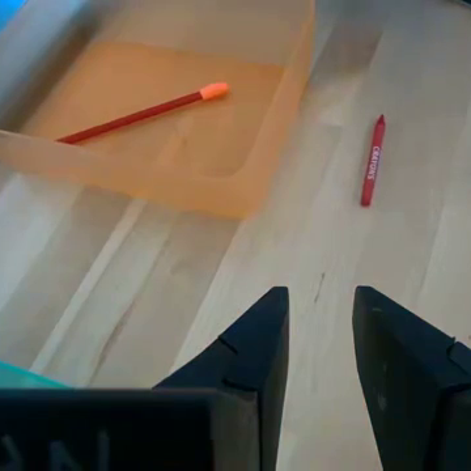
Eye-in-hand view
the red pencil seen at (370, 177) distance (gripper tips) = 23.7cm
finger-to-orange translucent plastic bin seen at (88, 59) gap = 42.9cm
